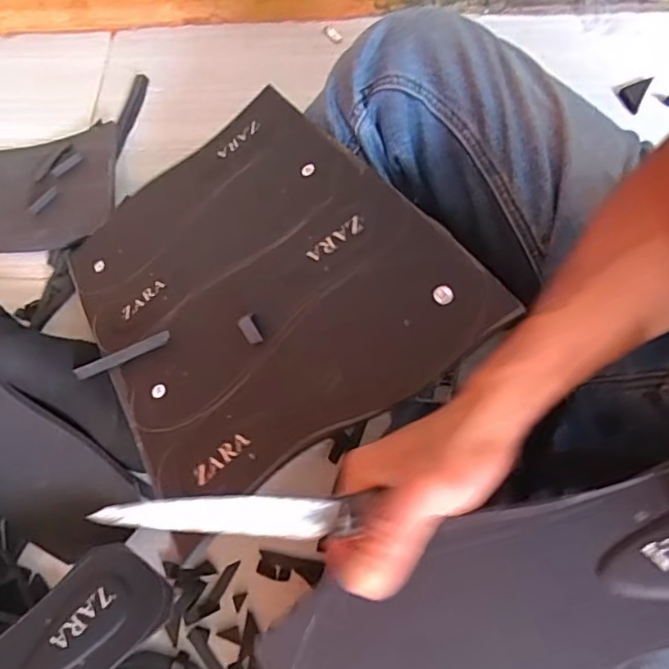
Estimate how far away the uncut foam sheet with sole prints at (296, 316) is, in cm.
45.3
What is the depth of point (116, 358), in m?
0.464
